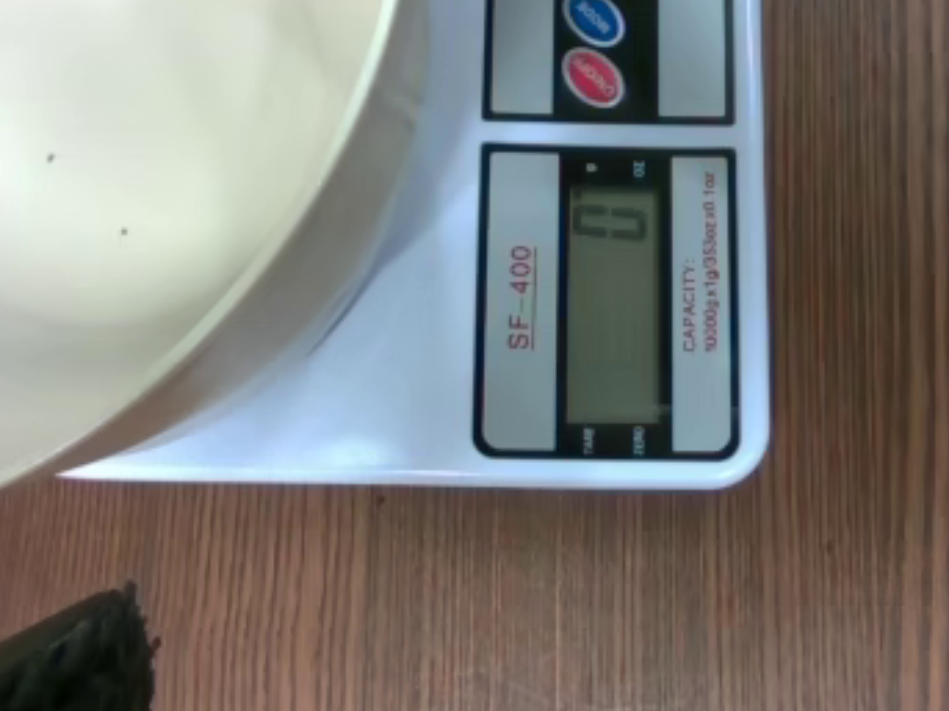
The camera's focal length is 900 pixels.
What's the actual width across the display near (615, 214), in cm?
I'd put it at 2.0cm.
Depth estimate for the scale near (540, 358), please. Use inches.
Close to 7.5in.
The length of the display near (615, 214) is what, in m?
I'd say 0.052m.
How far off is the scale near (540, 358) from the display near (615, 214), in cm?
Estimated: 3.5cm.
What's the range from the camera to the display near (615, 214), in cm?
The camera is 19.6cm from the display near (615, 214).
